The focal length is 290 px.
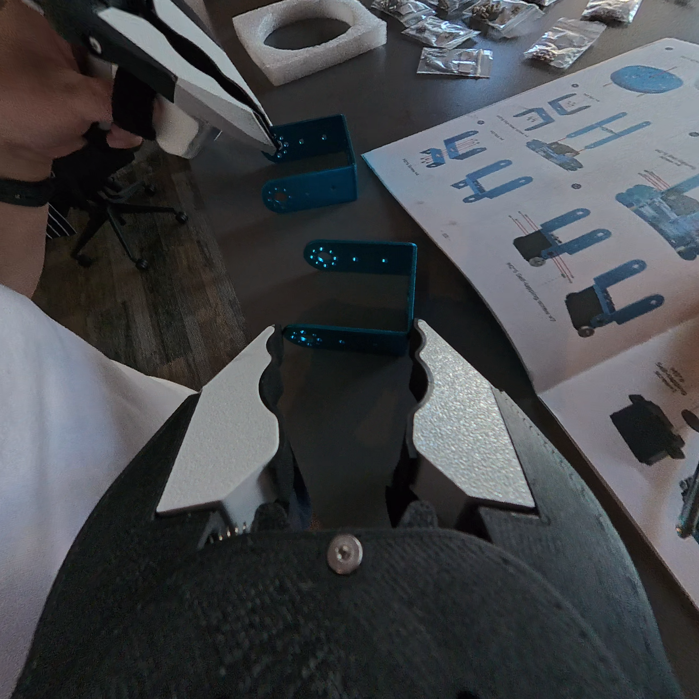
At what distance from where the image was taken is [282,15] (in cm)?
30.3

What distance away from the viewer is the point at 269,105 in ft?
0.847

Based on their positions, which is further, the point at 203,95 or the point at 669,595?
the point at 203,95

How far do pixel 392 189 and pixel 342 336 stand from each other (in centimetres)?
12.5

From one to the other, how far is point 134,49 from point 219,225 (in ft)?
0.302

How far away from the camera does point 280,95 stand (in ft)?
0.862

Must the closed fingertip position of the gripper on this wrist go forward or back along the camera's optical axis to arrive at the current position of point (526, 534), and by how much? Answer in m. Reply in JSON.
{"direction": "back", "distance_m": 0.097}

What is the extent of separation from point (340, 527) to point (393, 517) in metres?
0.024

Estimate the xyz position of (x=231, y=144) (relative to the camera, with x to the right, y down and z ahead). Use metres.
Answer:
(-0.097, -0.170, 0.243)

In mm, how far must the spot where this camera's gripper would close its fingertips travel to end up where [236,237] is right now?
111

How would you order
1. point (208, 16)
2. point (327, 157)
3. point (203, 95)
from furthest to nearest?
point (208, 16) > point (327, 157) > point (203, 95)

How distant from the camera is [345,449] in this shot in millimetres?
143

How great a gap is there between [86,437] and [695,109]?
424mm

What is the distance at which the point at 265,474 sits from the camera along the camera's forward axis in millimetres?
68

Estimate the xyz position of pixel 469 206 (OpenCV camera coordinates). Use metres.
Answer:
(0.076, -0.091, 0.186)

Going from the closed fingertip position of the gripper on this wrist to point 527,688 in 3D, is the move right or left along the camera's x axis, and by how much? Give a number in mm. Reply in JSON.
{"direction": "right", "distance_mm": 24}

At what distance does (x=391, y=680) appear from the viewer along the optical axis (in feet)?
0.124

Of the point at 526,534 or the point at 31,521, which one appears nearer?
the point at 526,534

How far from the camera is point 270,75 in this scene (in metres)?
0.262

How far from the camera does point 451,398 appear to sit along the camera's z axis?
0.089m

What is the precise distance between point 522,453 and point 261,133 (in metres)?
0.240

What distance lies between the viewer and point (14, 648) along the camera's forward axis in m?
0.103

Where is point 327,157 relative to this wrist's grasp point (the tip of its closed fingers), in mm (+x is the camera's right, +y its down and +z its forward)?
(-15, -134, 72)

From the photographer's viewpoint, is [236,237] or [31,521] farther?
[236,237]

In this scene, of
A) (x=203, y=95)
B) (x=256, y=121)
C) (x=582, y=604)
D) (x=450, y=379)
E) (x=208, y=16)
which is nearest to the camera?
(x=582, y=604)

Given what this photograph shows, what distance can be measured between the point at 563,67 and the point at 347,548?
0.375 metres

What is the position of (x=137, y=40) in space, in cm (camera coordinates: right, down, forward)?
(-11.6, -16.9, 16.0)
